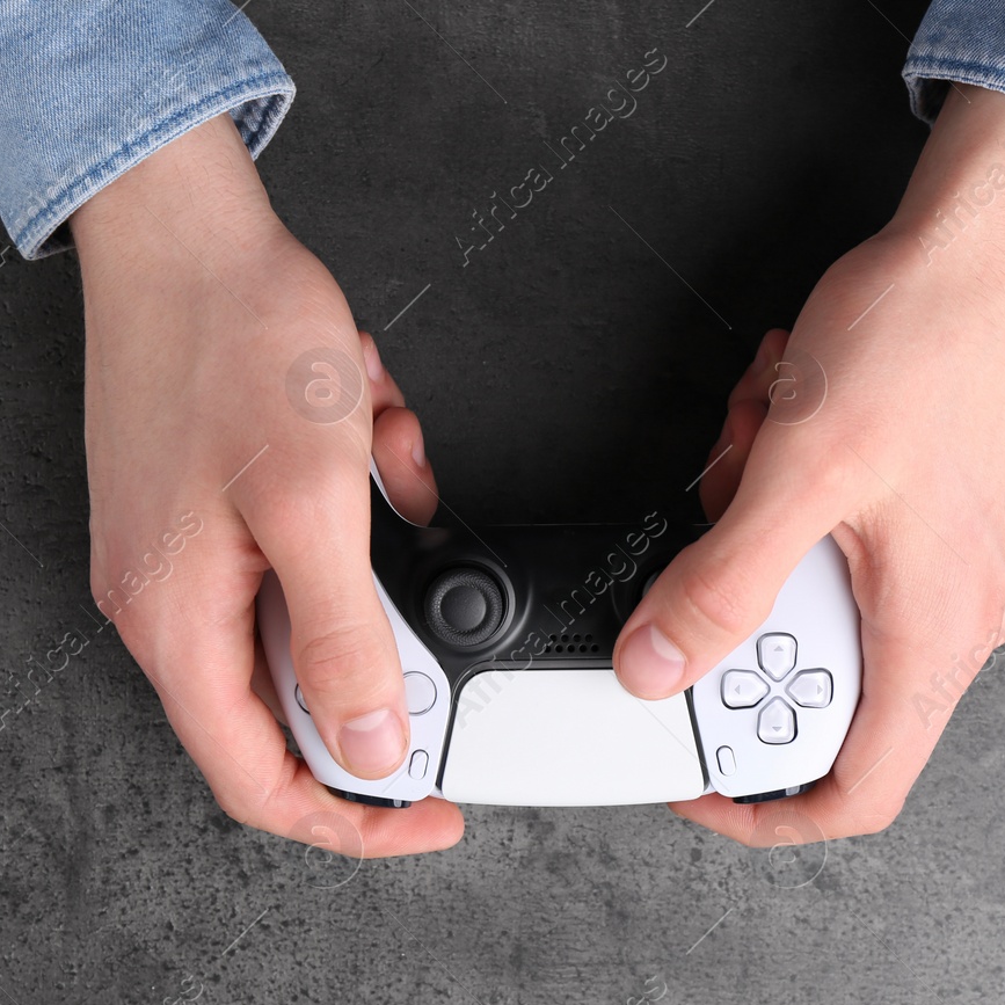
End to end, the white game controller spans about 15 centimeters.
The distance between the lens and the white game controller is 33 centimeters.
